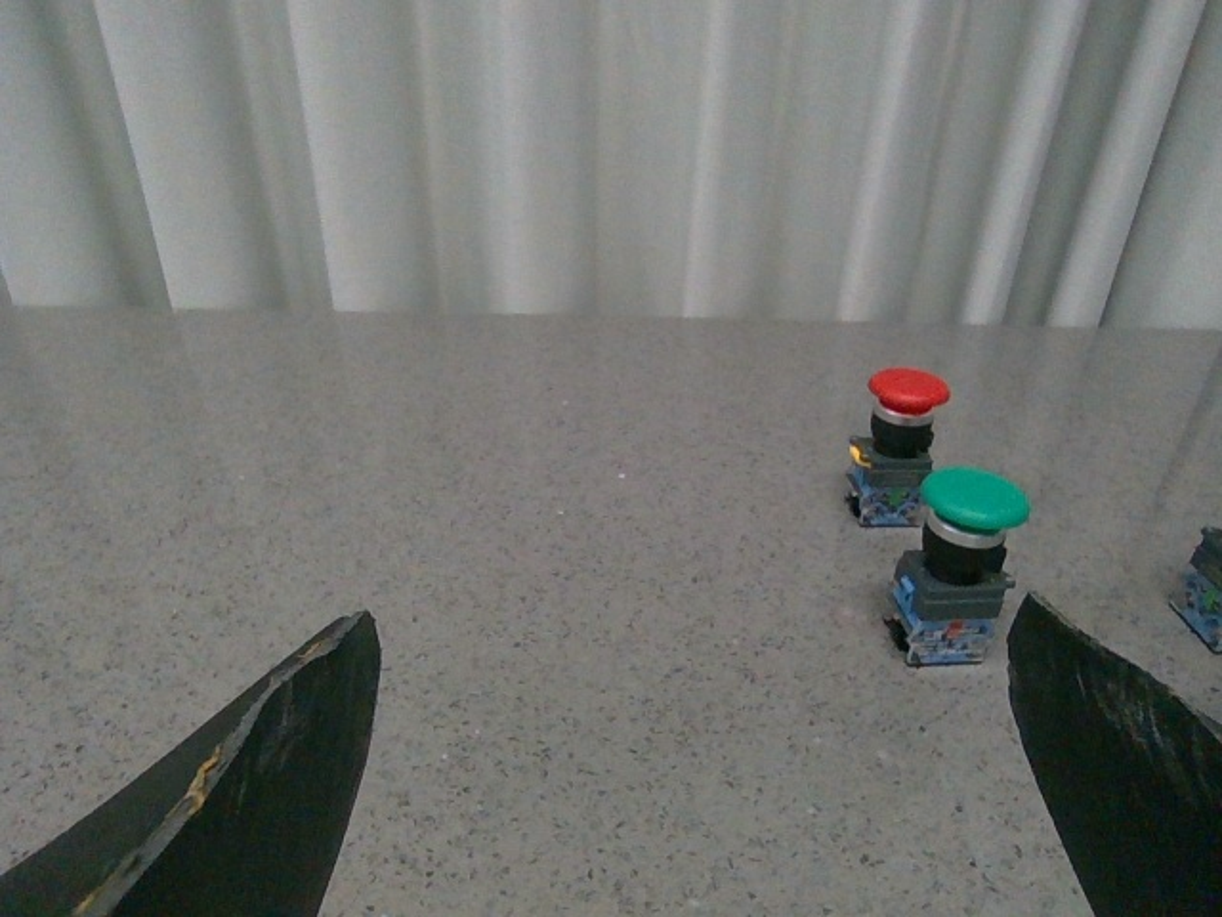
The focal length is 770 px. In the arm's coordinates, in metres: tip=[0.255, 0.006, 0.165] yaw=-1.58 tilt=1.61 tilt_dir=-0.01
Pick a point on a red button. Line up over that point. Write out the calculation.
Red button: pixel (905, 390)
Going straight down, the gripper lands: below the image
Error right in the image ≈ 0.132 m
Error up in the image ≈ 0.256 m
Image right, in the arm's axes = (cos(yaw), sin(yaw)) = (cos(-1.58), sin(-1.58)) = (-0.009, -1.000)
Image up, in the arm's axes = (-sin(yaw), cos(yaw)) = (1.000, -0.009)
Move = error right * image right + error up * image up = 0.132 * (-0.009, -1.000) + 0.256 * (1.000, -0.009) = (0.255, -0.134) m
New position = tip + move = (0.255, 0.006) + (0.255, -0.134) = (0.510, -0.128) m
Distance to move = sqrt(0.255^2 + (-0.134)^2) = 0.288 m
Lined up to begin with (within 0.02 m)? 0.288 >= 0.02, so no
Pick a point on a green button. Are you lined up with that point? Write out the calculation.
Green button: pixel (969, 497)
Going straight down, the gripper lands: below the image
Error right in the image ≈ 0.123 m
Error up in the image ≈ 0.159 m
Image right, in the arm's axes = (cos(yaw), sin(yaw)) = (cos(-1.58), sin(-1.58)) = (-0.009, -1.000)
Image up, in the arm's axes = (-sin(yaw), cos(yaw)) = (1.000, -0.009)
Move = error right * image right + error up * image up = 0.123 * (-0.009, -1.000) + 0.159 * (1.000, -0.009) = (0.158, -0.124) m
New position = tip + move = (0.255, 0.006) + (0.158, -0.124) = (0.413, -0.118) m
Distance to move = sqrt(0.158^2 + (-0.124)^2) = 0.201 m
Lined up (within 0.02 m)? 0.201 >= 0.02, so no
